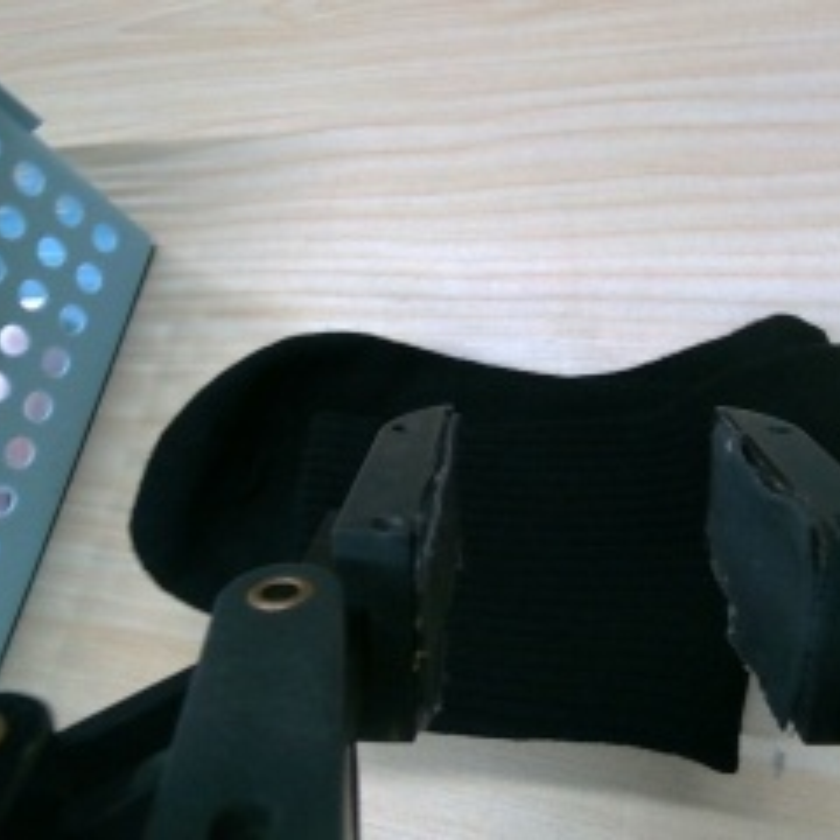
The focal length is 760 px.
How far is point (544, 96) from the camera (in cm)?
24.8
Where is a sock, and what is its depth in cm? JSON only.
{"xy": [593, 656], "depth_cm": 17.2}
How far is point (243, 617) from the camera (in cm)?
6.7
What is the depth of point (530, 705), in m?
0.172
